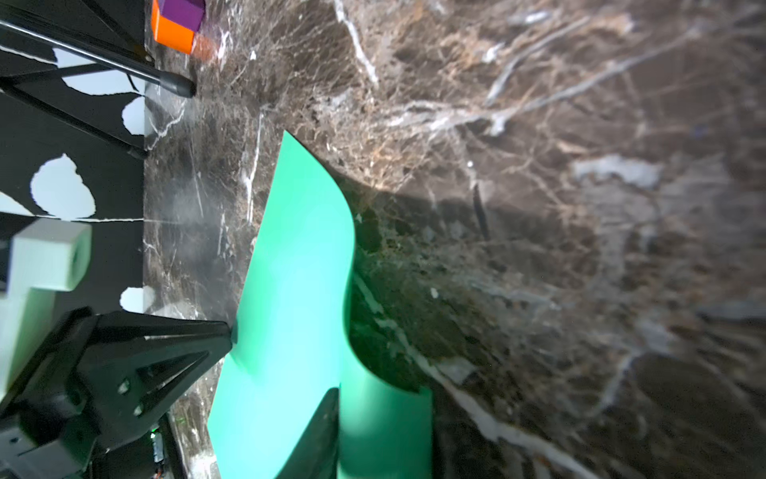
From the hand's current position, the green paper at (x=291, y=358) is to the left.
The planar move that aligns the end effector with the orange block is 200 mm left and 142 mm up.
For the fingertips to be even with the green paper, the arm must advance 46 mm.
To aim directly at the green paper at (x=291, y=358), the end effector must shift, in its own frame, down.
